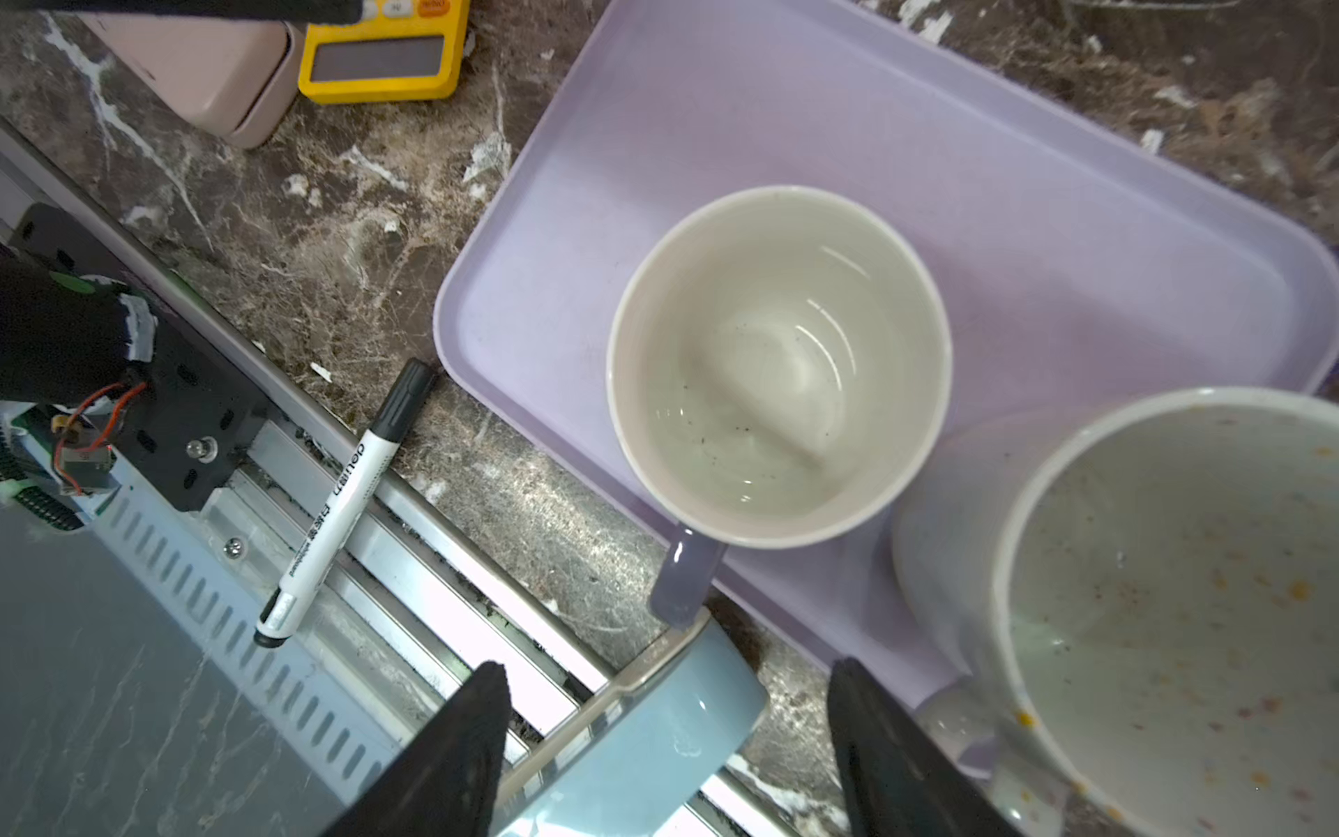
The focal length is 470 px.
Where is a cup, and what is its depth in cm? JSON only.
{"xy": [783, 356], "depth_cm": 20.3}
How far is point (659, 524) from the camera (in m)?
0.203
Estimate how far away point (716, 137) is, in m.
0.215
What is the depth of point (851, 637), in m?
0.192
